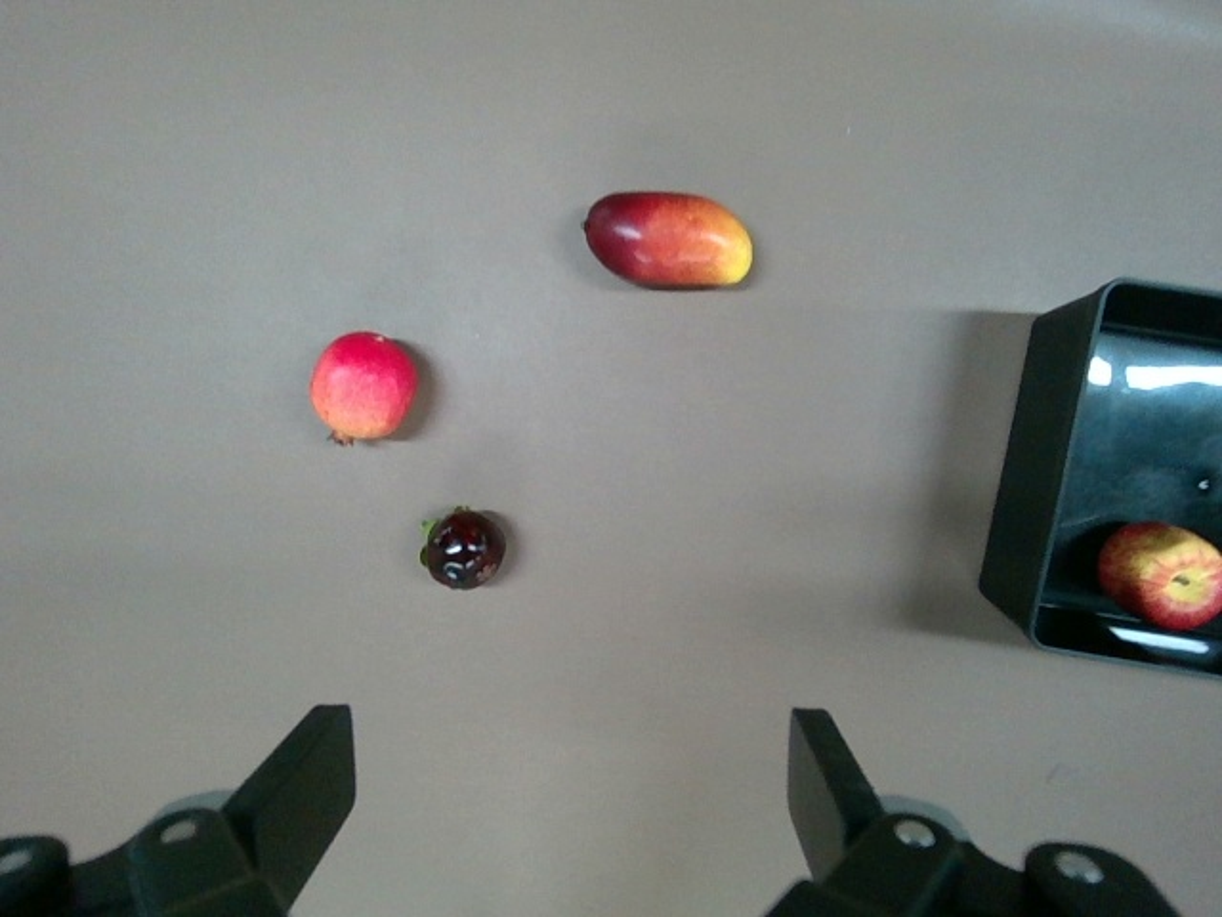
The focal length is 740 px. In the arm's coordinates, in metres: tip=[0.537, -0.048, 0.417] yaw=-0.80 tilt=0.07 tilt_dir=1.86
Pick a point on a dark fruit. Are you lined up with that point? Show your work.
Dark fruit: at (464, 543)
Where the gripper would land: (637, 514)
Offset right in the picture ≈ -0.126 m
Offset up in the picture ≈ -0.015 m
Picture right, in the arm's axes = (cos(yaw), sin(yaw)) = (cos(-0.80), sin(-0.80)) = (0.697, -0.717)
Picture up, in the arm's axes = (-sin(yaw), cos(yaw)) = (0.717, 0.697)
Move = offset right × picture right + offset up × picture up = -0.126 × (0.697, -0.717) + (-0.015) × (0.717, 0.697) = (-0.099, 0.080) m
New position = tip + move = (0.537, -0.048) + (-0.099, 0.080) = (0.438, 0.032) m
Length of the move = √((-0.099)² + 0.080²) = 0.127 m
Lined up (within 0.02 m)? 0.127 ≥ 0.02, so no
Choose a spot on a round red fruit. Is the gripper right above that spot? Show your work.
Round red fruit: at (363, 386)
Where the gripper would land: (637, 514)
Offset right in the picture ≈ -0.189 m
Offset up in the picture ≈ 0.101 m
Picture right, in the arm's axes = (cos(yaw), sin(yaw)) = (cos(-0.80), sin(-0.80)) = (0.697, -0.717)
Picture up, in the arm's axes = (-sin(yaw), cos(yaw)) = (0.717, 0.697)
Move = offset right × picture right + offset up × picture up = -0.189 × (0.697, -0.717) + 0.101 × (0.717, 0.697) = (-0.059, 0.206) m
New position = tip + move = (0.537, -0.048) + (-0.059, 0.206) = (0.478, 0.158) m
Length of the move = √((-0.059)² + 0.206²) = 0.214 m
Lined up (within 0.02 m)? 0.214 ≥ 0.02, so no
